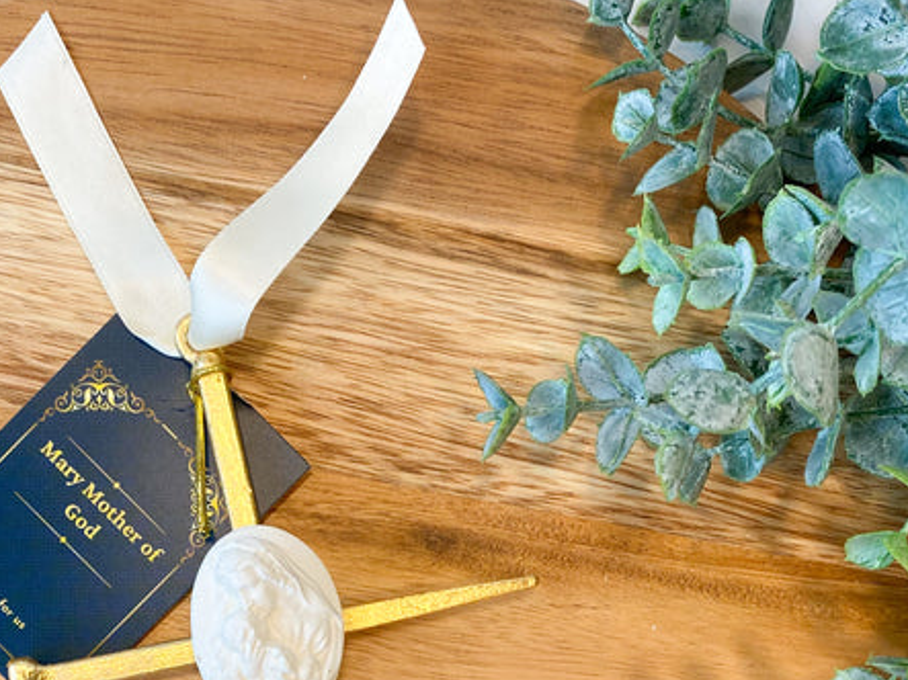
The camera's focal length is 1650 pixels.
The real-world width of the ribbon loop @ (x=242, y=238) is close to 7.6 cm.
Taking depth into account, the ribbon loop @ (x=242, y=238) and the navy blue gift tag @ (x=83, y=511) are 6.5 cm apart.
At its longest, the green leaf @ (x=812, y=369) measures roughly 1.7 cm.
